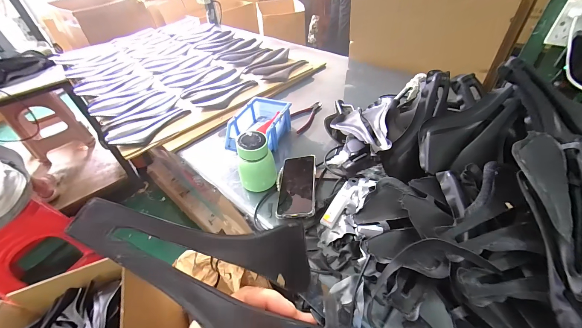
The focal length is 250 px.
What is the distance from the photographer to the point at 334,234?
0.471 meters

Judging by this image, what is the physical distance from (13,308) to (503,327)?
114.1 cm

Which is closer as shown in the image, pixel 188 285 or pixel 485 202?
pixel 188 285

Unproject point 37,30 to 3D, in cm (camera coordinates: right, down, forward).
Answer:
(-156.3, -82.1, 155.4)

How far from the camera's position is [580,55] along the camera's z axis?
54.8cm

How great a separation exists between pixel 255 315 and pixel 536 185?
40.0cm

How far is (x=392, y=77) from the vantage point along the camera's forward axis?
1048 millimetres

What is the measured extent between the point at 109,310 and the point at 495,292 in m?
0.855

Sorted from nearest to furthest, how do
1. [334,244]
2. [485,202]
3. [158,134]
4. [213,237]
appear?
[213,237] < [485,202] < [334,244] < [158,134]

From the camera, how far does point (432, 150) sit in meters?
0.454

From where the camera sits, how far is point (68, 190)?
165.9 centimetres

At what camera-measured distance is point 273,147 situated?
64.6 centimetres

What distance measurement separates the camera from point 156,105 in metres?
0.831

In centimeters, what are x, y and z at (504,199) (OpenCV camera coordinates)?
(31.6, 5.3, 37.3)

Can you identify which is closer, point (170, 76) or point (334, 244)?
point (334, 244)

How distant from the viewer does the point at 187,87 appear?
0.931 meters

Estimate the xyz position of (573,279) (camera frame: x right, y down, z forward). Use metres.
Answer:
(0.324, 0.133, 0.289)

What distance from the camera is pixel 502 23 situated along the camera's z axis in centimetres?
69.7

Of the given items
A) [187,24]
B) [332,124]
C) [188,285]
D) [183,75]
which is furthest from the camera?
[187,24]

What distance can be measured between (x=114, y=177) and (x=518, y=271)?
1.992 meters

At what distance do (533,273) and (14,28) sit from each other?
7.854 ft

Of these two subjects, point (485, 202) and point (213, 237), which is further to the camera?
point (485, 202)

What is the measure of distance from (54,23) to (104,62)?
1.406 m
